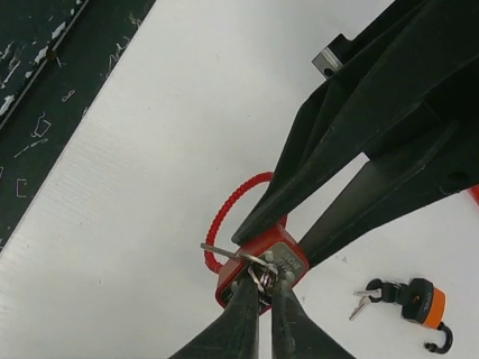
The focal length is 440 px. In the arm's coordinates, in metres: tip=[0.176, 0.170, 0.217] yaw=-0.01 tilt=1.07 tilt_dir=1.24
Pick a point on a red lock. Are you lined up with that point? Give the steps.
Red lock: at (275, 246)
Where the gripper would land, going straight down: (131, 288)
Offset right in the picture ≈ 0.005 m
Offset up in the picture ≈ 0.015 m
Picture right, in the arm's axes = (cos(yaw), sin(yaw)) = (cos(-0.01), sin(-0.01)) = (1.000, -0.010)
Picture up, in the arm's axes = (-sin(yaw), cos(yaw)) = (0.010, 1.000)
Move = offset right × picture right + offset up × picture up = 0.005 × (1.000, -0.010) + 0.015 × (0.010, 1.000) = (0.005, 0.015) m
Target = tip + move = (0.176, 0.170) + (0.005, 0.015) = (0.181, 0.185) m
Distance to move = √(0.005² + 0.015²) = 0.016 m
Lined up (within 0.02 m)? 0.016 < 0.02, so yes
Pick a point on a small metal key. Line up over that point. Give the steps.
Small metal key: at (371, 294)
Where the gripper would land, going straight down: (131, 288)
Offset right in the picture ≈ 0.233 m
Offset up in the picture ≈ -0.007 m
Picture right, in the arm's axes = (cos(yaw), sin(yaw)) = (cos(-0.01), sin(-0.01)) = (1.000, -0.010)
Picture up, in the arm's axes = (-sin(yaw), cos(yaw)) = (0.010, 1.000)
Move = offset right × picture right + offset up × picture up = 0.233 × (1.000, -0.010) + (-0.007) × (0.010, 1.000) = (0.233, -0.009) m
Target = tip + move = (0.176, 0.170) + (0.233, -0.009) = (0.409, 0.161) m
Distance to move = √(0.233² + (-0.009)²) = 0.233 m
Lined up already (within 0.02 m)? 0.233 ≥ 0.02, so no
